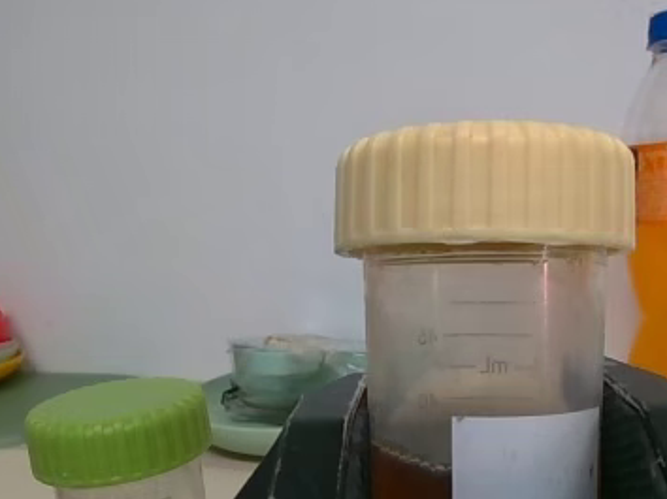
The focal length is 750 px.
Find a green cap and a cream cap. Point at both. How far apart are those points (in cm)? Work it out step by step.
Green cap: pixel (104, 434), depth ≈ 13.0 cm
Cream cap: pixel (456, 183), depth ≈ 7.4 cm
Gap in the image plane ≈ 6.5 cm
Depth gap = 13.0 − 7.4 = 5.6 cm
Straight-line distance = √(gap in the image plane² + depth gap²) = √(6.5² + 5.6²) = 8.6 cm
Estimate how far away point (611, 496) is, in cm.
8.2
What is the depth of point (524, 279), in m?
0.077
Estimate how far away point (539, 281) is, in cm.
7.8
